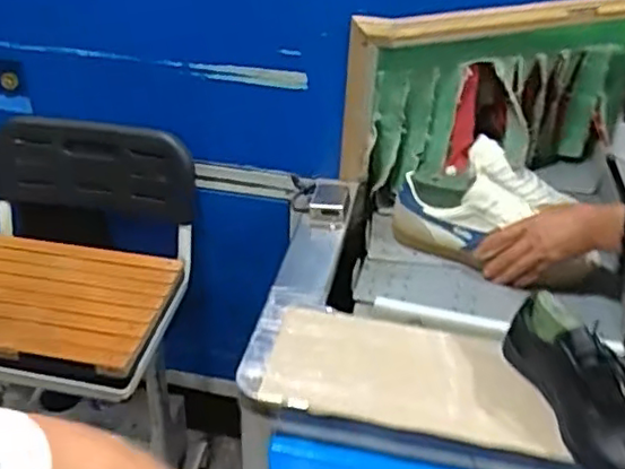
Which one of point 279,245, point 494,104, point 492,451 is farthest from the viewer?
point 494,104

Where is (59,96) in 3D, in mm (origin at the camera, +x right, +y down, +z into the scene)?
(-451, -246, 1203)

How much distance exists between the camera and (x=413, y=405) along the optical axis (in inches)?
30.56

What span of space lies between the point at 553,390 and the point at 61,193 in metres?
0.904

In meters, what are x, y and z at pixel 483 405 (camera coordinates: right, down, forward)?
(0.193, 0.193, 0.791)

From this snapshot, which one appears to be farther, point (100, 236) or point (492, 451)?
point (100, 236)

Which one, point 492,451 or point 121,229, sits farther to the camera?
point 121,229

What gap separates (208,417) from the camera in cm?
152.7

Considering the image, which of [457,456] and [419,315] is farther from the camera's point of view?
[419,315]

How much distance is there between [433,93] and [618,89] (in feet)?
1.196

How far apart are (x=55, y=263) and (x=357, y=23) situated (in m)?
0.641

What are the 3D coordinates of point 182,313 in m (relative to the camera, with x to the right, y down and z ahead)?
(-0.241, 0.146, 1.272)

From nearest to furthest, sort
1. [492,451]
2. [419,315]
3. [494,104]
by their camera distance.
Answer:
1. [492,451]
2. [419,315]
3. [494,104]

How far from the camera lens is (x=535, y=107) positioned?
1199 millimetres

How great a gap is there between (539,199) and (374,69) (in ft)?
1.106

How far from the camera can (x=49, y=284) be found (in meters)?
1.121

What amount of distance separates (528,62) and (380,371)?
0.605 metres

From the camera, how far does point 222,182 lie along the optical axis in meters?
1.203

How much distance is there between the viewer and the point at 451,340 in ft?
2.782

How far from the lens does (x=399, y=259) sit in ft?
3.544

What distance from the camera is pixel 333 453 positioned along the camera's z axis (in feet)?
2.577

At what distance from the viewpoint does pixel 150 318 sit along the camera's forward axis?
1.062 metres

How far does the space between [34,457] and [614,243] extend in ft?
2.817
